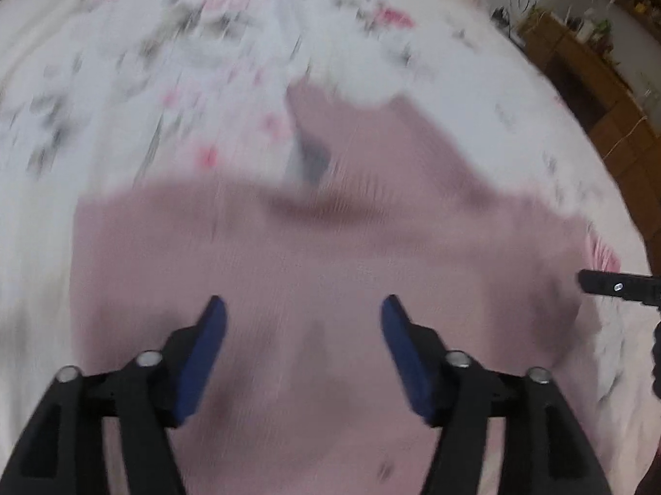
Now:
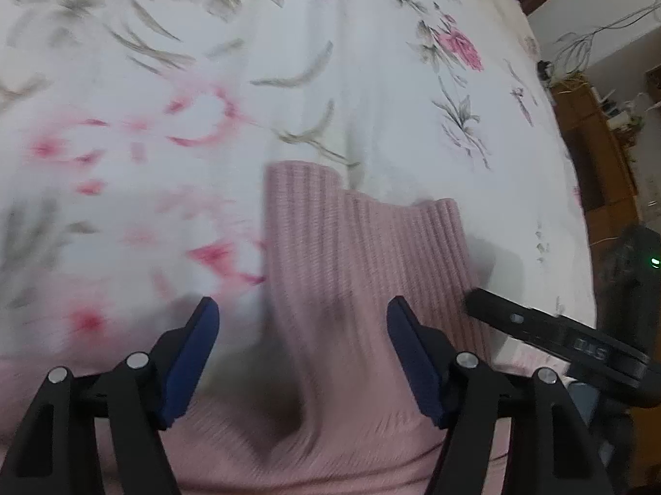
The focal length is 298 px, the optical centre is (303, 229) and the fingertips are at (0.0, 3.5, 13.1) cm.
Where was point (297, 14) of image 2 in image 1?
[274, 33]
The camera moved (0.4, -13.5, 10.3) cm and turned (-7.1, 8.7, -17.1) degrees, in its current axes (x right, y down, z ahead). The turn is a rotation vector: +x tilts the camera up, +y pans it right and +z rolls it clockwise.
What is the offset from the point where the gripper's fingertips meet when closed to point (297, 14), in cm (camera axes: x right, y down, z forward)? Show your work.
Match in image 1: (274, 33)
Lens distortion: too large to triangulate
Depth ≈ 18.7 cm
Right of the camera ≈ -0.5 cm
Down from the camera ≈ -16.7 cm
From the fingertips = (right, down, depth) - fingertips = (-0.5, -16.7, 18.7) - (0.0, 3.5, 13.1) = (-0.5, -20.2, 5.6) cm
Would closing now pinch that exact spot? no
